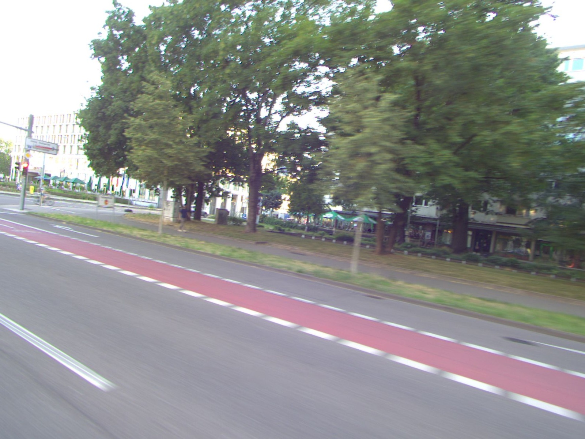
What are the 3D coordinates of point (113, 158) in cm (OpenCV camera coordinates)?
(-1203, -395, 2414)

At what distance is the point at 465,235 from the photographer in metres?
40.4

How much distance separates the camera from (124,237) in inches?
655

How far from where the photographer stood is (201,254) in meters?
13.9

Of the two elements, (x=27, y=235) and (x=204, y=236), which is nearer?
(x=27, y=235)

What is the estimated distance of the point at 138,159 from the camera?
52.4 ft

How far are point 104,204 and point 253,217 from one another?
883cm

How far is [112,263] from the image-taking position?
8.99 meters

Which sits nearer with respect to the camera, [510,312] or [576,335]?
[576,335]

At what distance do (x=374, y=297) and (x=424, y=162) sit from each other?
605 cm

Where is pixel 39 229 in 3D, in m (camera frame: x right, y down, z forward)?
(-10.46, 0.40, 14.76)

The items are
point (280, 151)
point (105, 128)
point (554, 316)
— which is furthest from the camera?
point (105, 128)

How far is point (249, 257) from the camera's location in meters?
14.1

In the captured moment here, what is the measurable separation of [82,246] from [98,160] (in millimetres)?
14388

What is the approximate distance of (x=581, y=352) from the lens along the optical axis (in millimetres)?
6775

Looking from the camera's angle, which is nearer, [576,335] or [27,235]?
[576,335]

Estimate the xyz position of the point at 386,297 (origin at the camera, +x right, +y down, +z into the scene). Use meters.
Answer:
(2.61, 2.07, 9.97)

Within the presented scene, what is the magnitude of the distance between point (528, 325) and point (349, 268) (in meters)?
7.05

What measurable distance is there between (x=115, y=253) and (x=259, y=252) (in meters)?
6.33

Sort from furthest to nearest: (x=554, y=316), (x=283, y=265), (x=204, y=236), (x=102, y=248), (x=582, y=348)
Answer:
(x=204, y=236), (x=283, y=265), (x=102, y=248), (x=554, y=316), (x=582, y=348)

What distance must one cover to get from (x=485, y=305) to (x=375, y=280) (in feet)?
10.4

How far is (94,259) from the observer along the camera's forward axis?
30.3 feet

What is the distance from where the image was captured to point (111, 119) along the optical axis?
2185 centimetres
